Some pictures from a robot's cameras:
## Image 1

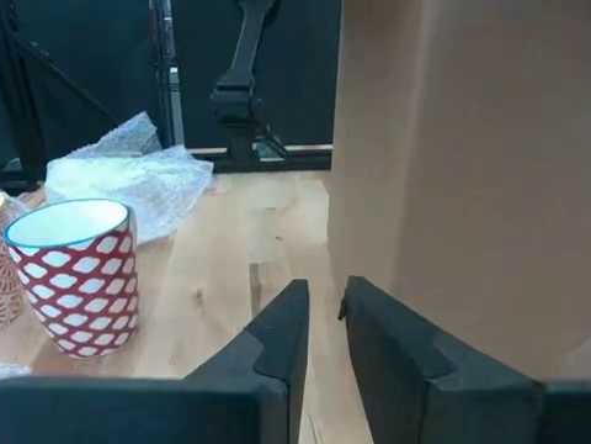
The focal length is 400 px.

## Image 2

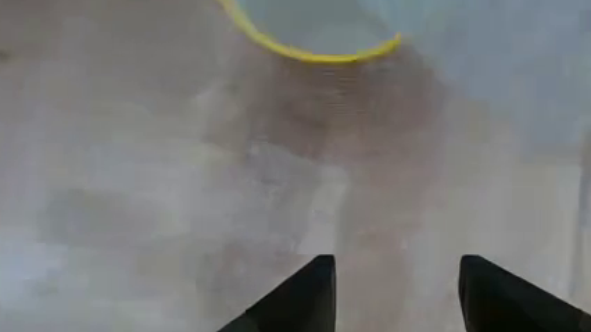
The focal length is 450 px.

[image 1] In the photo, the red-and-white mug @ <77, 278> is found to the left of the gripper.
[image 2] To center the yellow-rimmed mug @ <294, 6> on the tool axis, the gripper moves five centimetres left and seven centimetres up.
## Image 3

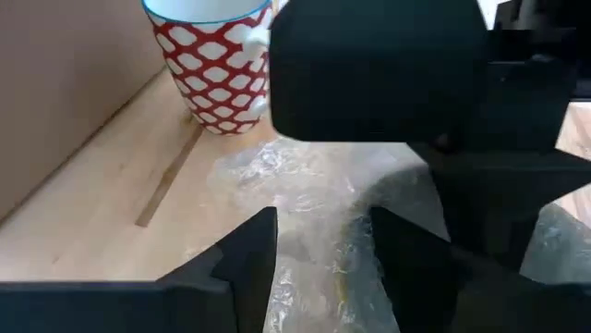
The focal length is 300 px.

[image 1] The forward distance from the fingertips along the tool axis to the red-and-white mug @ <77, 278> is fifteen centimetres.
